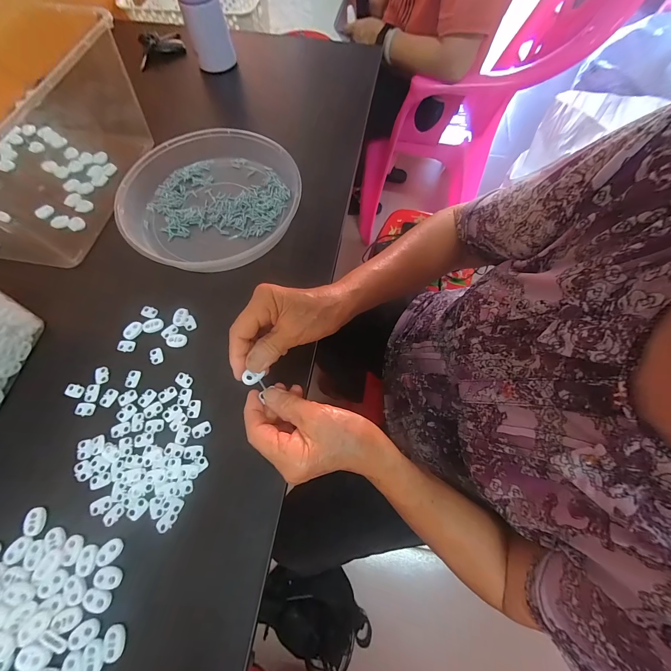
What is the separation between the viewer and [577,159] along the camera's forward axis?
0.734 ft

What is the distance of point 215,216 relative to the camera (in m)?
0.412

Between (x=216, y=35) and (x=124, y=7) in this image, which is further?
(x=124, y=7)

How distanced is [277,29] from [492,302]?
1.015 metres

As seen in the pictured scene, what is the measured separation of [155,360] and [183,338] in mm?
38

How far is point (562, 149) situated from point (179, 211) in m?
0.967

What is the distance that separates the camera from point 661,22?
1327 millimetres

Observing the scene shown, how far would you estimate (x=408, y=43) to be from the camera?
0.740 m

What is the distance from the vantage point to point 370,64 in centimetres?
63.1

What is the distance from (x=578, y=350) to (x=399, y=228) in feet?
2.274

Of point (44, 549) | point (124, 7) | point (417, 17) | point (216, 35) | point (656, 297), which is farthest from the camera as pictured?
point (417, 17)

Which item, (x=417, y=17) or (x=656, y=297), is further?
(x=417, y=17)

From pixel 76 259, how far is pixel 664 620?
2.025ft

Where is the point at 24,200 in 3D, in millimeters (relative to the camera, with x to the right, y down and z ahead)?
(-456, -198, 430)

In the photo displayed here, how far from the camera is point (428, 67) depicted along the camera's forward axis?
0.744m

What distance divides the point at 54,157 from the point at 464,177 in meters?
1.235

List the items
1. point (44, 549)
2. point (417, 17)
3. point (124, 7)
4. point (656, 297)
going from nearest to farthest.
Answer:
point (656, 297) → point (44, 549) → point (124, 7) → point (417, 17)

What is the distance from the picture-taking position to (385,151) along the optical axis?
3.388ft

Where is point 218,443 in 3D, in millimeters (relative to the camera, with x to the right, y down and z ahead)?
(-121, 111, 302)

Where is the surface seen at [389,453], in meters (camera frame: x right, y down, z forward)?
(0.045, 0.099, 0.247)

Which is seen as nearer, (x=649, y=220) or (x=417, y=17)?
(x=649, y=220)

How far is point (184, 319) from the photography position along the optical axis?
0.348m

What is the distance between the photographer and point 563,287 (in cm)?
21.5
